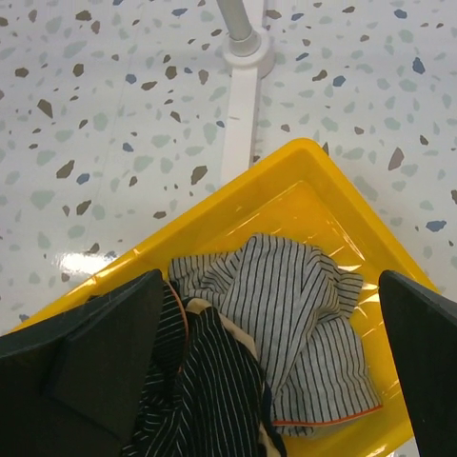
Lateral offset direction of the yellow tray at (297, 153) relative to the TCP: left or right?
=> Hmm, right.
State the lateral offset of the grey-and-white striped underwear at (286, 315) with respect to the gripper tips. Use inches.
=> Roughly 0.4 in right for the grey-and-white striped underwear at (286, 315).
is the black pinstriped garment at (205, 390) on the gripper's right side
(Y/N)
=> N
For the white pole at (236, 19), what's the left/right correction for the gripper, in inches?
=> Something like 1.4 in left.
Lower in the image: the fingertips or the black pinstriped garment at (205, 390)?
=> In the image, the black pinstriped garment at (205, 390) appears lower than the fingertips.
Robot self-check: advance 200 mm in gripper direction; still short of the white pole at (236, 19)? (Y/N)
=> Y
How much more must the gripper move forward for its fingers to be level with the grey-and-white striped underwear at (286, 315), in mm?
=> Approx. 58 mm.
